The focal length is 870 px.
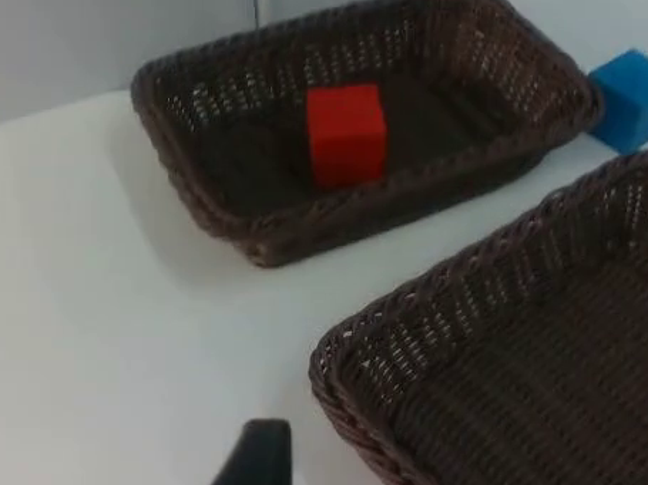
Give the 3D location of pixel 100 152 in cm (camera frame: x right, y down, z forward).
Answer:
(-17.1, -6.9, 66.5)

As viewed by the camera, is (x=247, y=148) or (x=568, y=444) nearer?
(x=568, y=444)

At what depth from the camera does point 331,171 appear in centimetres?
59.6

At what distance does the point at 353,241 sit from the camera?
59.4cm

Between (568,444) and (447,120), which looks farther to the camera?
(447,120)

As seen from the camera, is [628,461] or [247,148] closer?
[628,461]

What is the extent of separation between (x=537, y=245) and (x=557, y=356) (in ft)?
0.221

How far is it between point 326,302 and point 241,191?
0.106 metres

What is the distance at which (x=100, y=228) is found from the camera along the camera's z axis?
0.612m

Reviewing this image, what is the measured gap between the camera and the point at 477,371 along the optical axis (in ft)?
1.692

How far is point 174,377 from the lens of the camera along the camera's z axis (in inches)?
20.85

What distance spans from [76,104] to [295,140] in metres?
0.190

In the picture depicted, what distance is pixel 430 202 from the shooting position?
1.955 feet

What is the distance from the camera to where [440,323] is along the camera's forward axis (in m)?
0.512

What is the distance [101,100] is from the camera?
27.80 inches

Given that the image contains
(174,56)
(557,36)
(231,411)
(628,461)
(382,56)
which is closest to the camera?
(628,461)

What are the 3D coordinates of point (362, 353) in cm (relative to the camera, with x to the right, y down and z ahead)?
(2.1, 6.1, 48.1)

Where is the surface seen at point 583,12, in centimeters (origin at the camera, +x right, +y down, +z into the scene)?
(22.9, -20.4, 78.1)

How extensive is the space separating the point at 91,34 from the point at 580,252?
39.4cm

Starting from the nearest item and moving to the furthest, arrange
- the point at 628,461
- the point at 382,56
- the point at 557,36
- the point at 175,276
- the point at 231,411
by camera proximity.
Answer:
the point at 628,461
the point at 231,411
the point at 175,276
the point at 382,56
the point at 557,36

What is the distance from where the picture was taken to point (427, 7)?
2.248 ft

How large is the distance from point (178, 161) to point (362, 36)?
0.202 meters

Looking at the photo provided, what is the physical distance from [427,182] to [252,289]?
0.134m
